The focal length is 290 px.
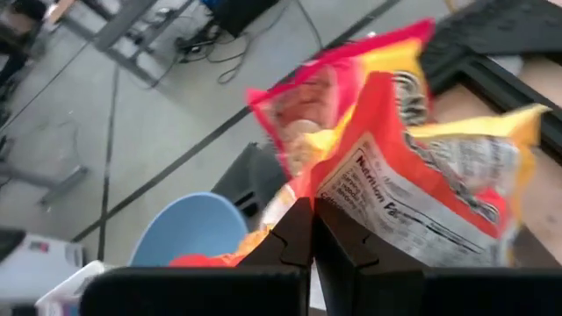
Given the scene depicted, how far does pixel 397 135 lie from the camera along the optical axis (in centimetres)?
10.8

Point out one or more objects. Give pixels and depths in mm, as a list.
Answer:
- red bag [396, 167]: 109 mm

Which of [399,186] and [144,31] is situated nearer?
[399,186]

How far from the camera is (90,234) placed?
2.084 meters

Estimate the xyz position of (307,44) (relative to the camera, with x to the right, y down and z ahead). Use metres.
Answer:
(0.151, -0.687, 1.680)

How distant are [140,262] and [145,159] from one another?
201.7 centimetres

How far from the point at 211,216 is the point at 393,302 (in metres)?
0.247

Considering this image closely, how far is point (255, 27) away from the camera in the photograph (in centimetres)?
204.8

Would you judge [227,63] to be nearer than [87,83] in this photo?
Yes

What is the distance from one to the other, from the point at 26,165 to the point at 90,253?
2254 millimetres

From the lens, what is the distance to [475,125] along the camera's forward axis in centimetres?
15.0

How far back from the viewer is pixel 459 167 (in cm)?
14.5

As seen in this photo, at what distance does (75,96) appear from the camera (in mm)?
3483

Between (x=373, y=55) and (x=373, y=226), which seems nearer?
(x=373, y=226)

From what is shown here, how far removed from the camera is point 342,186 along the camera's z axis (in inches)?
4.22

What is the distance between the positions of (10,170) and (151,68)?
1.425 meters

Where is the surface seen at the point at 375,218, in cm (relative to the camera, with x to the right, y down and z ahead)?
(3.7, 2.3, 11.4)

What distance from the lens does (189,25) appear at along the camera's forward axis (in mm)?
2556
